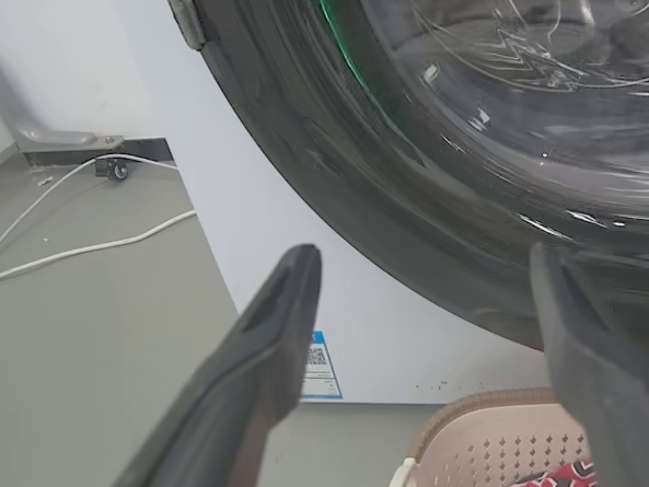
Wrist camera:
the spot at column 599, row 138 distance from the door near column 416, row 210 (centimetres)	13.8
the door near column 416, row 210 range from camera (centimetres)	34.8
deeper object, the spot at column 62, row 149 vs the spot at column 493, row 94	spot at column 62, row 149
the spot at column 521, row 13 ↔ the spot at column 338, row 347 distance (centimetres)	33.4
the spot at column 521, row 13/the spot at column 61, row 59 farther from lens	spot at column 61, row 59
